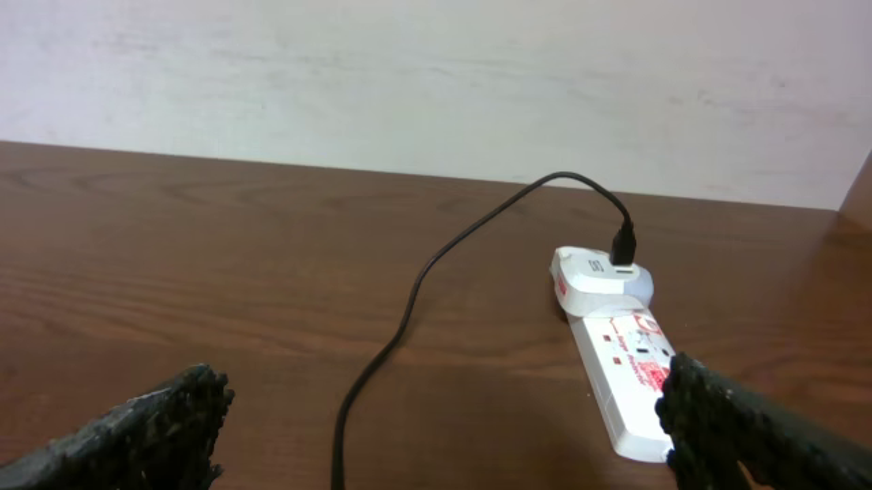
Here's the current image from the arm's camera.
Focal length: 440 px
**In this image, how far are the gripper's fingertips from the white adapter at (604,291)? Answer in a sentence.**
From the end effector fingertips to the white adapter it is 10.3 inches.

